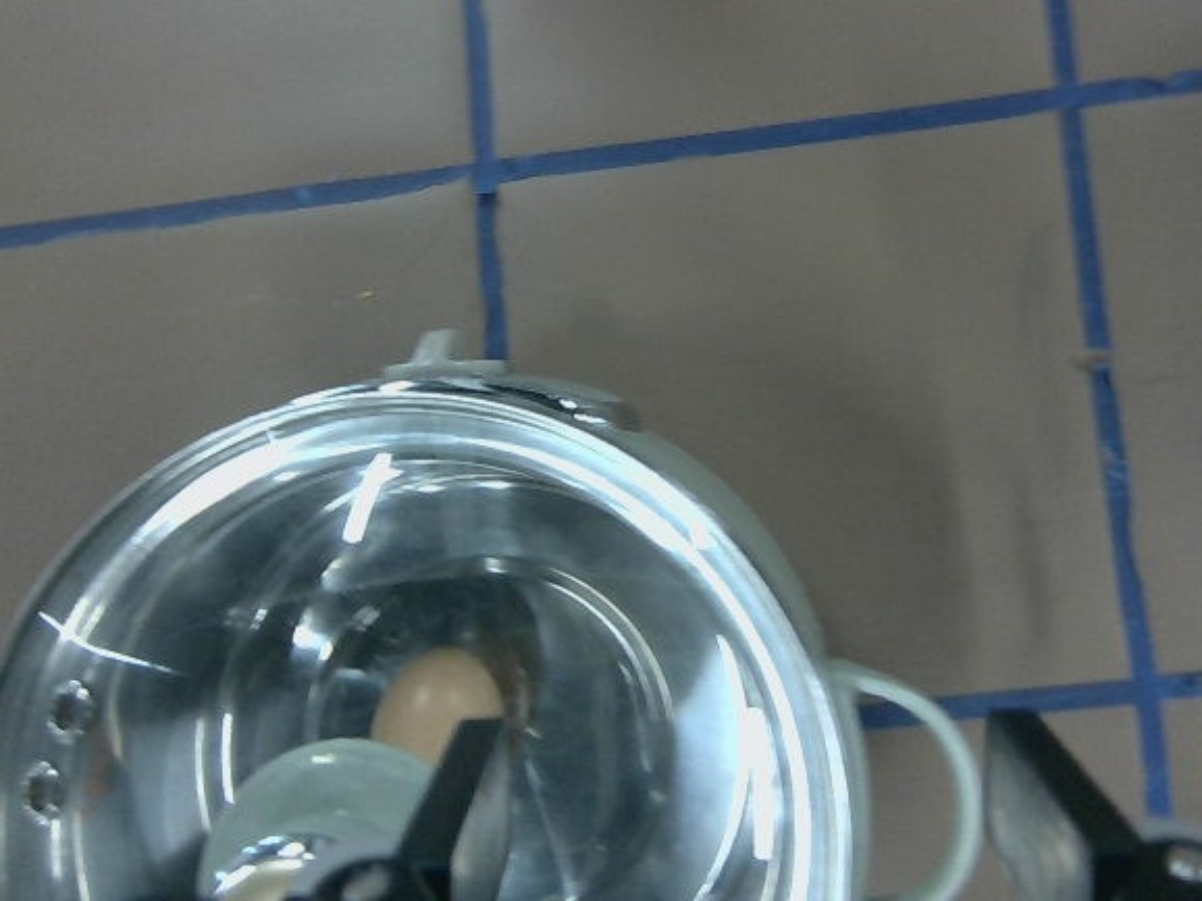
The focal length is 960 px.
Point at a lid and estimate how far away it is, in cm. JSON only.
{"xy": [233, 621], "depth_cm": 32.8}
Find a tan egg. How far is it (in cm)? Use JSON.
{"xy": [446, 687], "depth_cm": 31.4}
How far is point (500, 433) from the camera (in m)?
0.270
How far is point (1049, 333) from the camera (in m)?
0.383
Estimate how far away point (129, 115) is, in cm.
41.9
